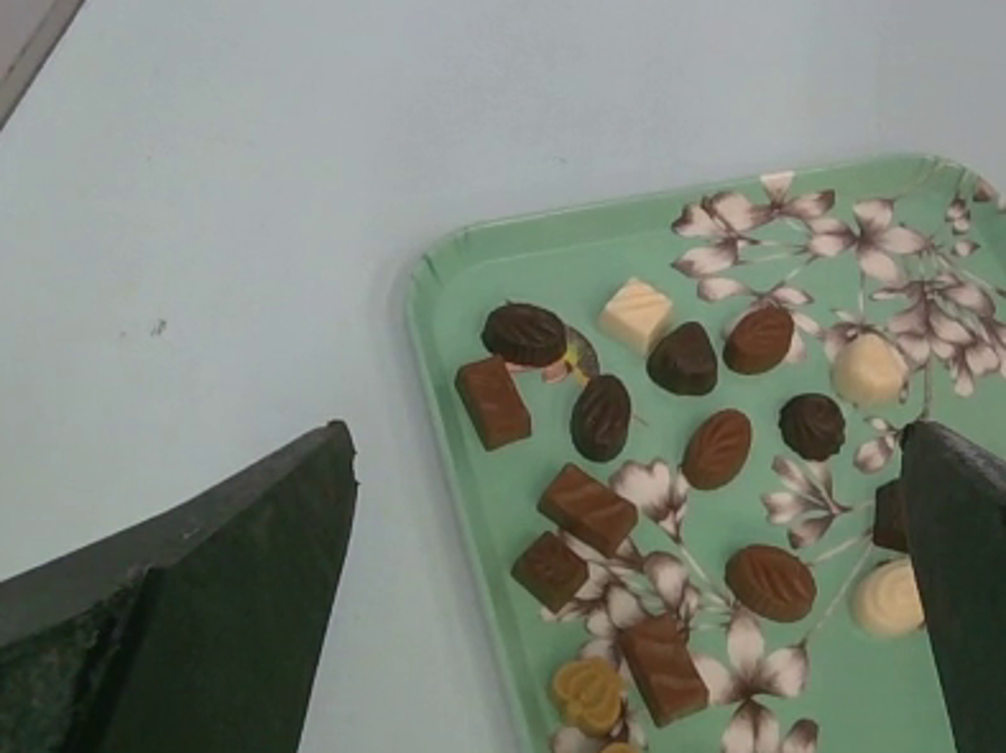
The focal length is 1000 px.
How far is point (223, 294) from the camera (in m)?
0.42
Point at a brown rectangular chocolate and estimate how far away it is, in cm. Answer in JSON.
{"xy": [580, 501], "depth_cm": 38.1}
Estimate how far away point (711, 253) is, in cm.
47.5
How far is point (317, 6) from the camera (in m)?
0.53
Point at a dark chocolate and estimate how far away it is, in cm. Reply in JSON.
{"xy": [654, 647], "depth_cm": 35.5}
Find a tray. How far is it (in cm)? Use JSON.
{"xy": [902, 246], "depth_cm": 49.9}
